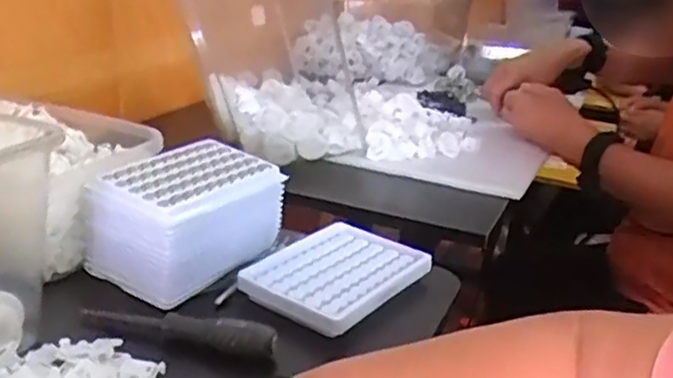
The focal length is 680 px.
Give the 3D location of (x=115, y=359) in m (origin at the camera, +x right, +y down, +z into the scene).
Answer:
(-0.139, 0.108, 0.430)

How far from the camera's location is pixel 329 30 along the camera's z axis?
1123 millimetres

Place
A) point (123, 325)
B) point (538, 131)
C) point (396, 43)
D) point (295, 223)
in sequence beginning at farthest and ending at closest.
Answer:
1. point (396, 43)
2. point (538, 131)
3. point (295, 223)
4. point (123, 325)

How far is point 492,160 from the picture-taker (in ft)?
2.83

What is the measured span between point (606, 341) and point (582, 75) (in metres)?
0.91

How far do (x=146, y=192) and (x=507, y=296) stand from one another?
75.5 centimetres

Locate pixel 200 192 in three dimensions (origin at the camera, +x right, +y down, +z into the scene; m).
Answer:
(-0.099, 0.002, 0.494)

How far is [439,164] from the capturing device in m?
0.81

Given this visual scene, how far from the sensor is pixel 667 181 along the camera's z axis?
28.17 inches

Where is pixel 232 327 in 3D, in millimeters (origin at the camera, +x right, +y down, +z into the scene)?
(-68, 91, 446)

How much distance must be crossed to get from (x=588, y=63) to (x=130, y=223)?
80.9 centimetres

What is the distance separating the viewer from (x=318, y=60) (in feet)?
3.86

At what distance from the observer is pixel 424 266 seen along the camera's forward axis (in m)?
0.55

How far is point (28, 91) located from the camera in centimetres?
75.1

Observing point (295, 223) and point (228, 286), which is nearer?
point (228, 286)

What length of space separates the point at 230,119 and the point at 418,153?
0.23 meters

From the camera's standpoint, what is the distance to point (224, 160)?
548mm

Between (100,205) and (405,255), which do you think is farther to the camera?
(405,255)

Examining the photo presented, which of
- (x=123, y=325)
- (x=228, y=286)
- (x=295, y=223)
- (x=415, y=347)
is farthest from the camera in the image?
(x=295, y=223)

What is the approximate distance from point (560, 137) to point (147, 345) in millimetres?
615

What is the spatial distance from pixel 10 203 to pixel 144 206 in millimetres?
92

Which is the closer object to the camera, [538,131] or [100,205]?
[100,205]

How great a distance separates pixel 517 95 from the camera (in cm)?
87.6
